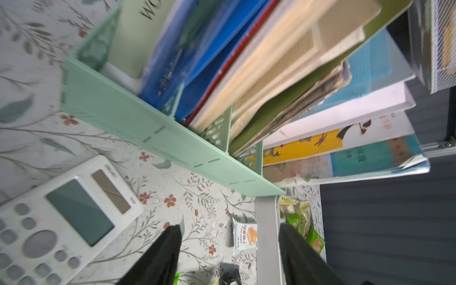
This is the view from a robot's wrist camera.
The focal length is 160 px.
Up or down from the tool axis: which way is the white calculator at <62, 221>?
down
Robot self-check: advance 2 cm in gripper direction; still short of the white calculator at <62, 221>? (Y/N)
Y
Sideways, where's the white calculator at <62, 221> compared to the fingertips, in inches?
left 5.8
